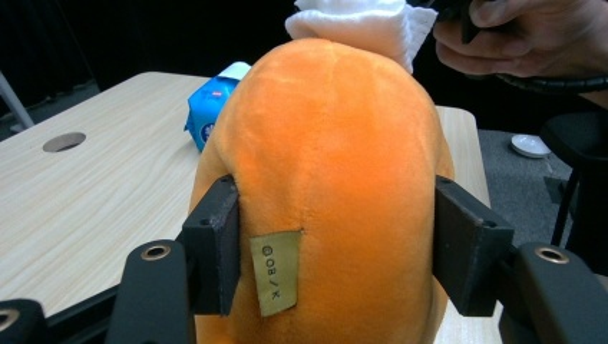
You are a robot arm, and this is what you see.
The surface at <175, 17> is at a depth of 101.6 centimeters.
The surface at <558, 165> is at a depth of 138.7 centimeters.
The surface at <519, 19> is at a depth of 17.8 centimeters.
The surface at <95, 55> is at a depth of 122.7 centimeters.
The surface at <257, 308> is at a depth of 7.6 centimeters.
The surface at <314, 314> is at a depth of 7.2 centimeters.
